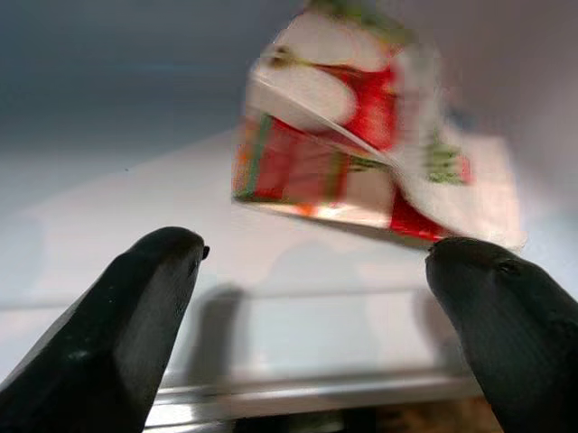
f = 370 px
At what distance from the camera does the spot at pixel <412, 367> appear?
115 mm
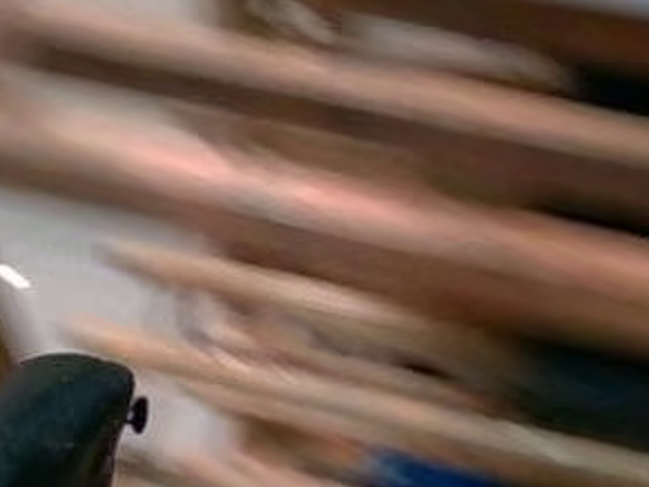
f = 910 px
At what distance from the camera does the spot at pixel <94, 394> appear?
90 mm
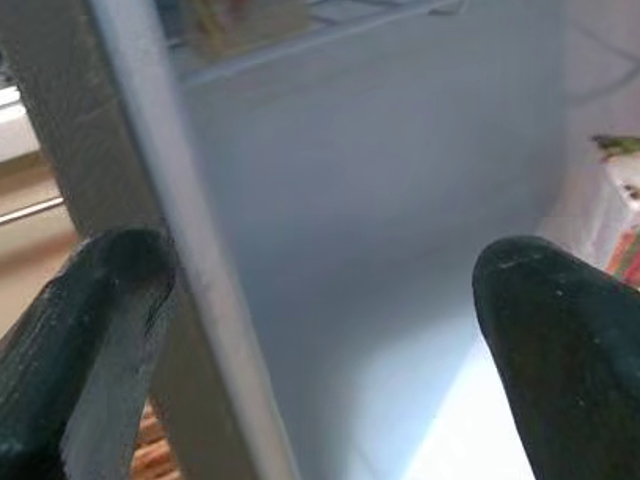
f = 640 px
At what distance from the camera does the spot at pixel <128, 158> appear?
151 mm
